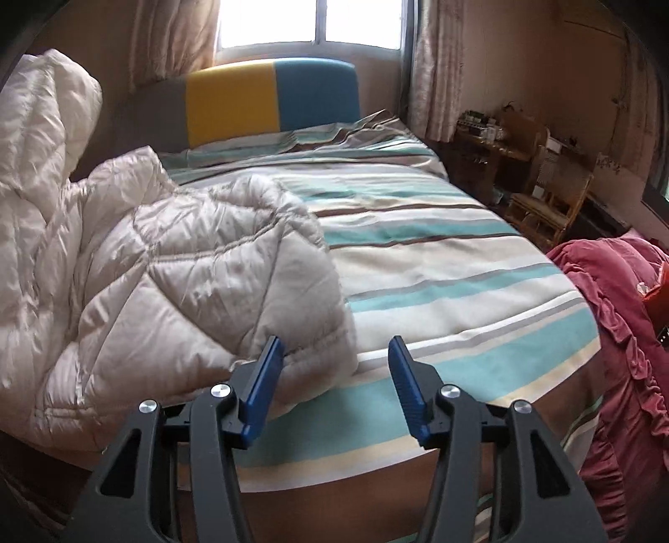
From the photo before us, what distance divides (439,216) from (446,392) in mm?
329

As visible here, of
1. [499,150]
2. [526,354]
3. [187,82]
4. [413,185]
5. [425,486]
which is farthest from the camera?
[499,150]

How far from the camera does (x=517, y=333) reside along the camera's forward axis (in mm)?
194

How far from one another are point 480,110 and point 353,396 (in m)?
2.15

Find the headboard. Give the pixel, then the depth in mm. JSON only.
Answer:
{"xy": [272, 100], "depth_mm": 867}

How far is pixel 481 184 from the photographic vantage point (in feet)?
4.39

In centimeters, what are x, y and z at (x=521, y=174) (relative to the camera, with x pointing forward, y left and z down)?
(125.8, -123.8, -69.4)

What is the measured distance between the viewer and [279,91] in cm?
85.7

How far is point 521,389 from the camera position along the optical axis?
151 mm

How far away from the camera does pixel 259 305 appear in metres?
0.14

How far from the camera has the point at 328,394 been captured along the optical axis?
15.7 cm

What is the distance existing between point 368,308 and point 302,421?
107 mm

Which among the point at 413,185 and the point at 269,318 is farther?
the point at 413,185

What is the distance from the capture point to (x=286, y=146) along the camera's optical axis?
91.5 cm

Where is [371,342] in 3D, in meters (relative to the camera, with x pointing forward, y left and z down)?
(0.185, -0.029, 0.045)

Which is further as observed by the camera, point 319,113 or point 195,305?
point 319,113

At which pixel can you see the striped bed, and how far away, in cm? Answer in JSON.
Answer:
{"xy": [439, 267], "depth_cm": 26.3}

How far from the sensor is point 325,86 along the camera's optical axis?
91.1 centimetres

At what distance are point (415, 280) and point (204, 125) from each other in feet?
3.40
